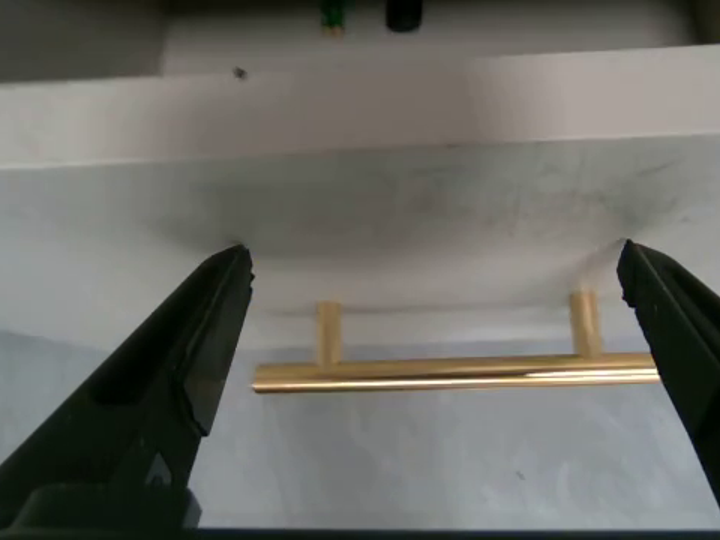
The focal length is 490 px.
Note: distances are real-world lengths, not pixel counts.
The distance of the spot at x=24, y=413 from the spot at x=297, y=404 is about 0.368 metres.
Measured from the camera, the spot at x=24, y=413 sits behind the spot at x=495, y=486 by 0.107 metres.
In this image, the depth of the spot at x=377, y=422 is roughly 0.614 metres.
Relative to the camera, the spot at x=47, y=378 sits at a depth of 0.700 metres.
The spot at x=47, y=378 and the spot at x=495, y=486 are 0.608 metres apart.
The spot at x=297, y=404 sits 0.631 metres from the camera.
